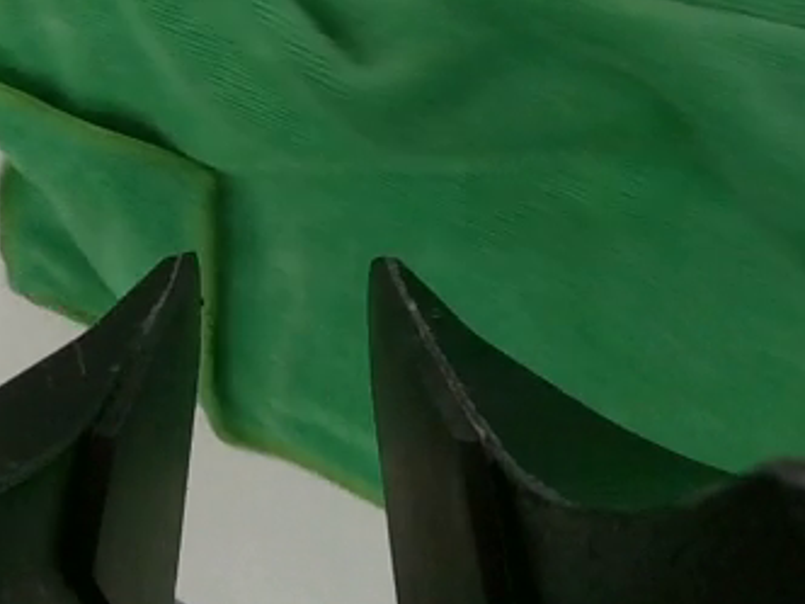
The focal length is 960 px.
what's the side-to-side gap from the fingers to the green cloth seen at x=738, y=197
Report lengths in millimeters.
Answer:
right by 85
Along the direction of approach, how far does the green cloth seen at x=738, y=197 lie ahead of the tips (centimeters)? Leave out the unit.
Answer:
2.7
